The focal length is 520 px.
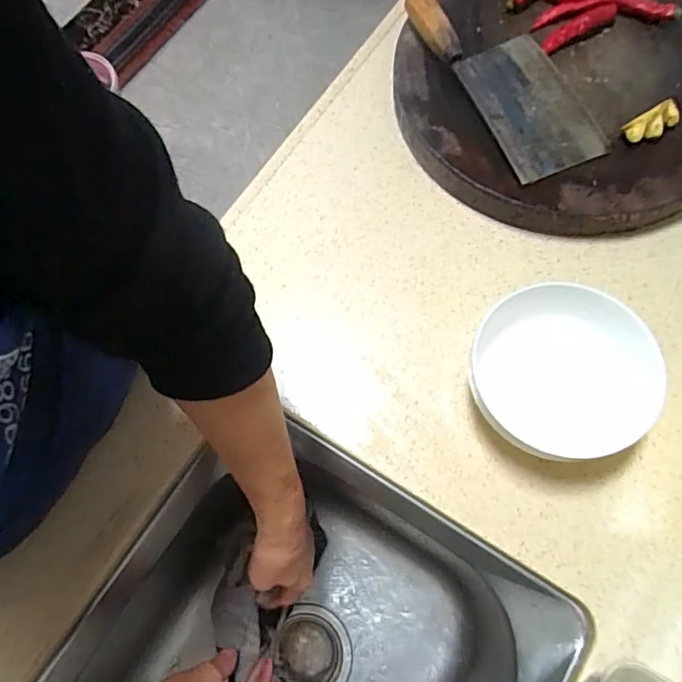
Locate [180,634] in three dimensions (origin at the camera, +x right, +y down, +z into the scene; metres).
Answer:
(-0.172, 0.316, 0.543)

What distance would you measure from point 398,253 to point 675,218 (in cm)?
29.3

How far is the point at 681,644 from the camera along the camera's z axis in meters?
0.413

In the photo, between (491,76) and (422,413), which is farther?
(491,76)

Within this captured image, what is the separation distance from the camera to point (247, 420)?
341 mm

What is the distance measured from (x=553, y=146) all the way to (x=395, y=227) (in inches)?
6.84

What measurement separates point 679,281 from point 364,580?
1.562ft

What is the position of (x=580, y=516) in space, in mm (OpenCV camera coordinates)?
(208, 153, 451)

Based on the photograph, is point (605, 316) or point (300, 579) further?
point (300, 579)

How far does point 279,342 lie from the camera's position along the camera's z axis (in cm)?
51.3

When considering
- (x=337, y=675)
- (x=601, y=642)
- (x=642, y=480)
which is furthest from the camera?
(x=337, y=675)

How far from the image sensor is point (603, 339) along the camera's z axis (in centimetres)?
42.1

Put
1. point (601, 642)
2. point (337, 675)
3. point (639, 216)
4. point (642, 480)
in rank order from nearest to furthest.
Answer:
point (601, 642)
point (642, 480)
point (639, 216)
point (337, 675)

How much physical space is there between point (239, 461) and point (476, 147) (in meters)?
0.392

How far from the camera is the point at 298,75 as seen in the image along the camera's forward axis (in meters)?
1.741

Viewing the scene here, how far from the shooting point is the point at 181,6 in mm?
2139

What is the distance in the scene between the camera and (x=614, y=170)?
52.7 centimetres

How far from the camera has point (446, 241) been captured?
55.1 centimetres

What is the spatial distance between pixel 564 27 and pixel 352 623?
71.3 centimetres

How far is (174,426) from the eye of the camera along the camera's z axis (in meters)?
0.490

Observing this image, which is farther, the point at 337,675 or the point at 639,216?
the point at 337,675

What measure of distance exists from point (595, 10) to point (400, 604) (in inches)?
27.66

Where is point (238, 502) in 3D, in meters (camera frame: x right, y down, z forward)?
(-0.123, 0.193, 0.610)
